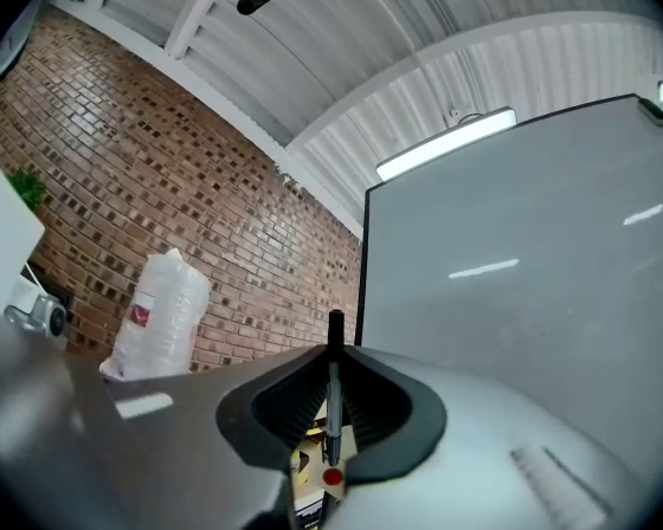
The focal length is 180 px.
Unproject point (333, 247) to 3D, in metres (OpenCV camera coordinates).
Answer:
(0.016, -0.163, 1.682)

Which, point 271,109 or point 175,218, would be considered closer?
point 175,218

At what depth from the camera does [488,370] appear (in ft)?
0.685

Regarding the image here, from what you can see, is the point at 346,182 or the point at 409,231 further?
the point at 346,182

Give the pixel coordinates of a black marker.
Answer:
(332, 395)

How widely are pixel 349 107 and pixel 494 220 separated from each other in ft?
4.466

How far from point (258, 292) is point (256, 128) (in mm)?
1337

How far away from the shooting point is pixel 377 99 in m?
1.127

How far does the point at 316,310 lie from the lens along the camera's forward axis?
135.5 cm

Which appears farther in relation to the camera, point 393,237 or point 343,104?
point 343,104

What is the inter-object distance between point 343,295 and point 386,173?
3.726 ft

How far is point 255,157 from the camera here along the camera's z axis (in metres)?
1.179

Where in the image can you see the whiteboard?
(532,244)

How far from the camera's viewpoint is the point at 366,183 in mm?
1931

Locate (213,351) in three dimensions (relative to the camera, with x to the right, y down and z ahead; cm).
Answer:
(-59.7, 44.1, 77.1)

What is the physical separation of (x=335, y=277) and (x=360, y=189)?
1.133 m

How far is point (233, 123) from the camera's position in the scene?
1.059m

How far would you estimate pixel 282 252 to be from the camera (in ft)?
4.048

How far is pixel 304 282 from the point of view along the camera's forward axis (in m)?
1.333
